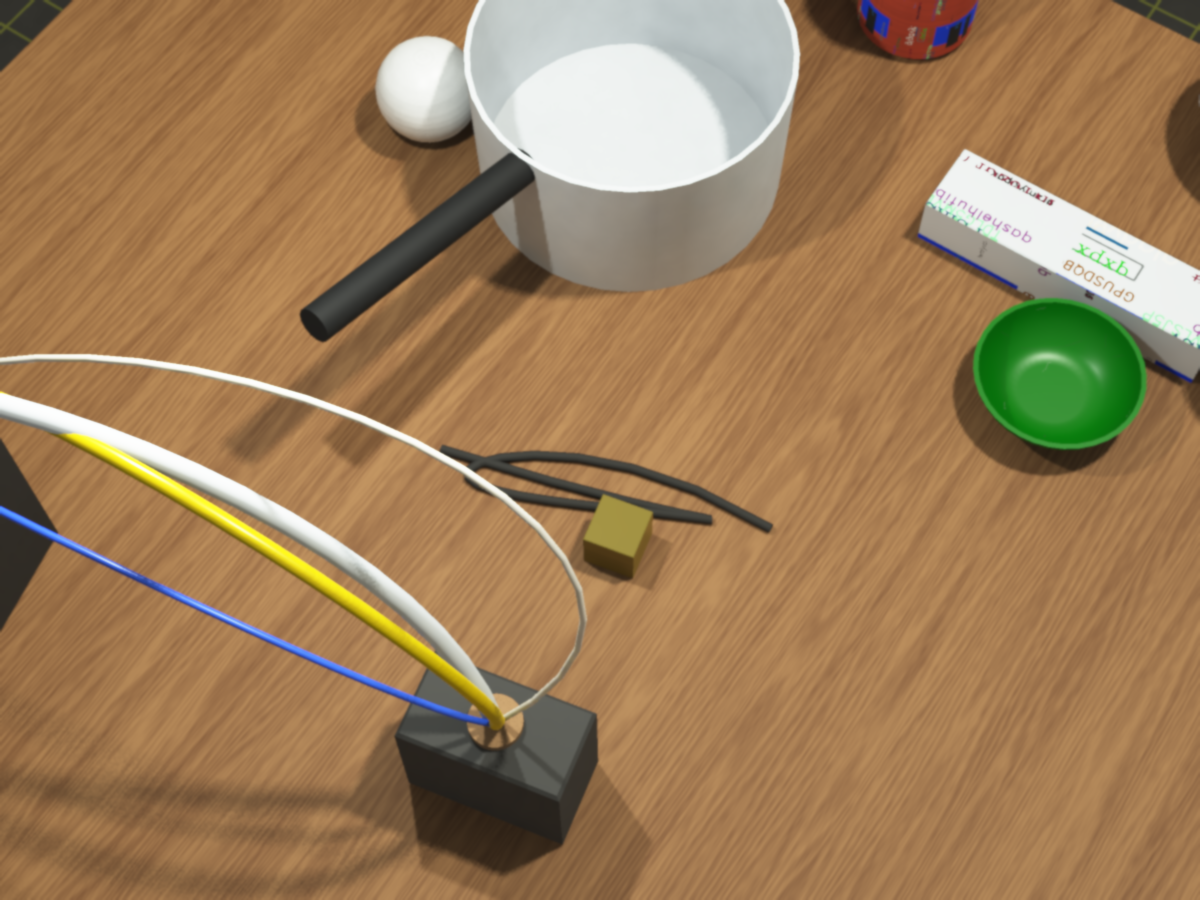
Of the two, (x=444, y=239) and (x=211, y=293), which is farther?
(x=211, y=293)

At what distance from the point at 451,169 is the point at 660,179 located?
5.34 inches

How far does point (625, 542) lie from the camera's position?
1.125 metres

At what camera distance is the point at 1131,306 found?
118.4cm

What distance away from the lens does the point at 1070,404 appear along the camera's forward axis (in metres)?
1.193

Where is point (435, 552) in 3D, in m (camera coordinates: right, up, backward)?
(-0.096, -0.060, -1.157)

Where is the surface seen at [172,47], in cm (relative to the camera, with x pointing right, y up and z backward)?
(-28.7, 27.0, -132.5)

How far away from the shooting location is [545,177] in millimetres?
1144

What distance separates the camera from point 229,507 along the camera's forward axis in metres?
1.171

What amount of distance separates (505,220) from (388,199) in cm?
8.5

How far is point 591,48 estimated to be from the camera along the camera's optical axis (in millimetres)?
1317

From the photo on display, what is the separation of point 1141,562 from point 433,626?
447mm

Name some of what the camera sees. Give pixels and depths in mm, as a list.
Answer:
- bowl (1059, 373): 1203 mm
- pot (609, 129): 1287 mm

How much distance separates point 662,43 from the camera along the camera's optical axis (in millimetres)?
1314

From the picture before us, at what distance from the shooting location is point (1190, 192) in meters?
1.267

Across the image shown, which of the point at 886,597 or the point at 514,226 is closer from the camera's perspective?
the point at 886,597

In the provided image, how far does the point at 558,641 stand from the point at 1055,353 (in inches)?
13.99
